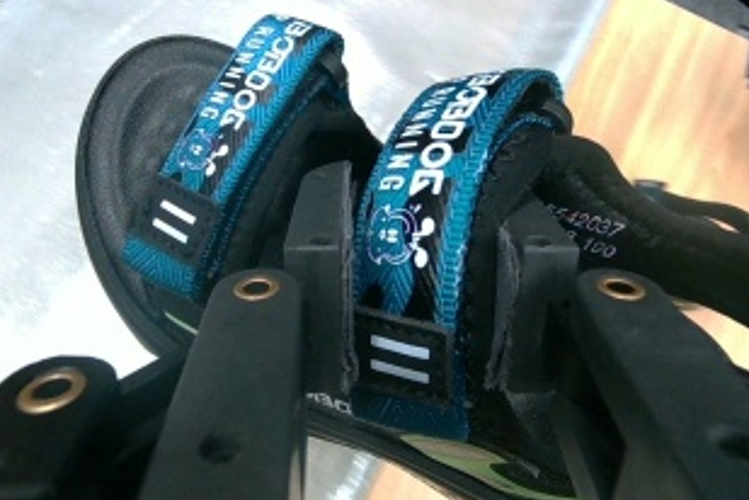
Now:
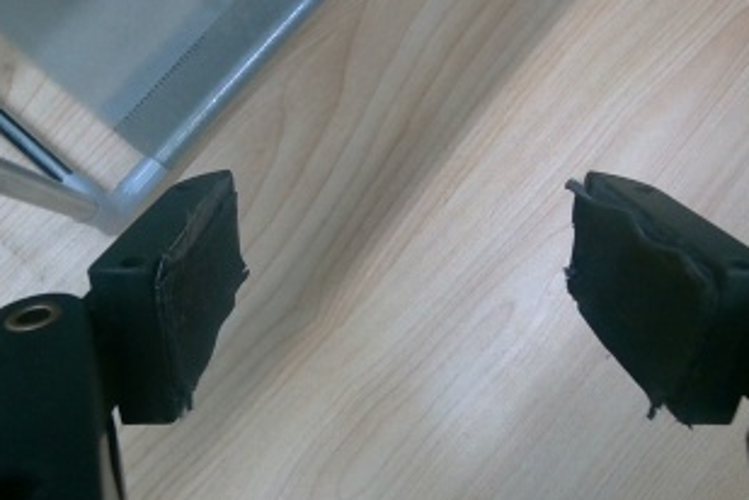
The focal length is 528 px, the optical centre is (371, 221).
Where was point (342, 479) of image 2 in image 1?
out of view
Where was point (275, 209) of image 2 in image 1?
out of view
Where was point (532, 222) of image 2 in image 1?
out of view
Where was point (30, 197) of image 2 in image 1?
out of view
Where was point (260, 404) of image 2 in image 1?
out of view
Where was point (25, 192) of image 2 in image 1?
out of view
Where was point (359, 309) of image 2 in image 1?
out of view
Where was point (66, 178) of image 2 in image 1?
out of view
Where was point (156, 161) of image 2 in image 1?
out of view
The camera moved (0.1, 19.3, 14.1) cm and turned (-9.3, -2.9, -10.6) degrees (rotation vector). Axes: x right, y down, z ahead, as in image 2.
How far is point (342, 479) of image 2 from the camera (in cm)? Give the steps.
In image 1: out of view, so can't triangulate
Depth by eye ≈ 20.6 cm
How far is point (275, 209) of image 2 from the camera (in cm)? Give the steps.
In image 1: out of view, so can't triangulate
Depth by eye ≈ 22.0 cm
